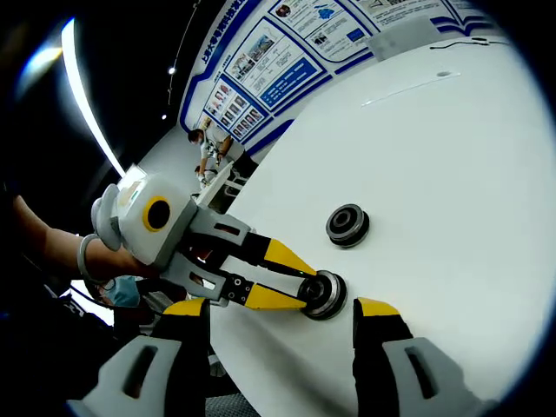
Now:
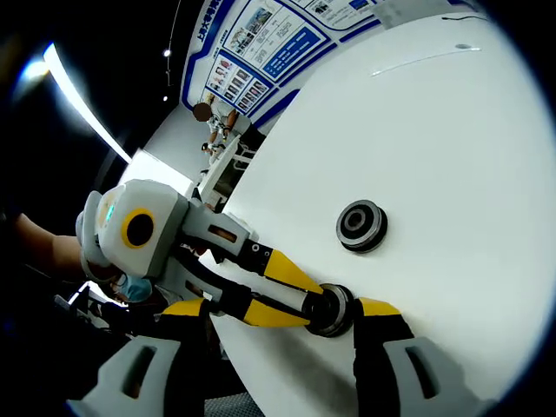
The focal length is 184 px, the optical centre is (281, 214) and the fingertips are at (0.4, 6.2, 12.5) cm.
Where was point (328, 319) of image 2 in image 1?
[321, 300]
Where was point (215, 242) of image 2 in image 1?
[220, 237]
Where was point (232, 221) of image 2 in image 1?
[235, 220]
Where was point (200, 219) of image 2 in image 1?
[207, 219]
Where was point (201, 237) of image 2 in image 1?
[208, 233]
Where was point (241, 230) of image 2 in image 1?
[244, 225]
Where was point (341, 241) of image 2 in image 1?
[330, 237]
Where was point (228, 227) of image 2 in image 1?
[231, 224]
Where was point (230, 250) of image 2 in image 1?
[234, 241]
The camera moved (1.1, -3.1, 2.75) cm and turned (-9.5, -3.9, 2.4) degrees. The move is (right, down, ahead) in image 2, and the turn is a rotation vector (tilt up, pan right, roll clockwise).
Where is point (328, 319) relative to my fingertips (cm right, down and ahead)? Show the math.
In image 1: (321, 300)
Lens distortion: too large to triangulate
Estimated depth ≈ 11.1 cm
Right of the camera ≈ 3.3 cm
Down from the camera ≈ 7.3 cm
From the fingertips = (right, down, depth) − fingertips = (3.3, 7.3, 11.1) − (0.4, 6.2, 12.5) = (2.9, 1.1, -1.4) cm
Between the fingers? maybe
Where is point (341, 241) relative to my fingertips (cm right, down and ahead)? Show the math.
In image 1: (330, 237)
Lens distortion: small
Without the rotation = (330, 237) rotated by (9.5, 3.9, -2.4) degrees = (344, 204)
Parallax in y = 204 − 241 = -37 px
Pixels from centre = 204 − 214 = -10 px
Depth = (focal length × move down − pixels from centre × move ahead) ÷ parallax = (184 × (-3.1) − (-10) × 2.75) ÷ (-37) = (-570.4 − (-27.5)) ÷ (-37) = -542.9 ÷ (-37) = 14.7 cm
Right of the camera ≈ 5.0 cm
Down from the camera ≈ 2.3 cm
From the fingertips = (right, down, depth) − fingertips = (5.0, 2.3, 14.7) − (0.4, 6.2, 12.5) = (4.6, -3.9, 2.2) cm
Between the fingers? no
